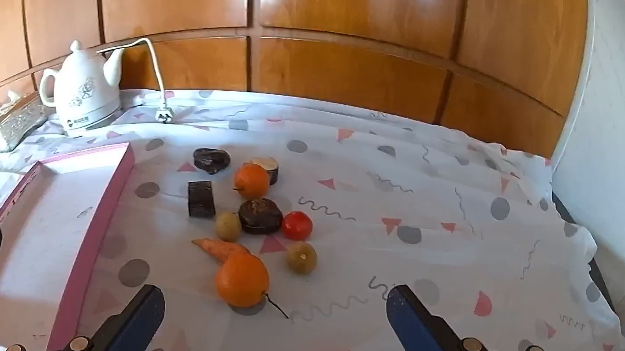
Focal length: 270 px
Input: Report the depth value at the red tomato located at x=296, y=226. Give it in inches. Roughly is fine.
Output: 10 inches
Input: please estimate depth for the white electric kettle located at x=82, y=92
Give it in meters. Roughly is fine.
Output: 0.40 meters
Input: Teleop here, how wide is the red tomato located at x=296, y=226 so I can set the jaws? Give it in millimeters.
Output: 30 millimeters
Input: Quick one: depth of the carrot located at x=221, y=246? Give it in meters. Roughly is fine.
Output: 0.23 meters
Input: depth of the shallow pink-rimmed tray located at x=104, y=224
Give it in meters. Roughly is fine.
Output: 0.24 meters
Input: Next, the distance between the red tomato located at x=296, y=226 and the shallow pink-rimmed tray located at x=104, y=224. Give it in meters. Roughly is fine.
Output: 0.20 meters
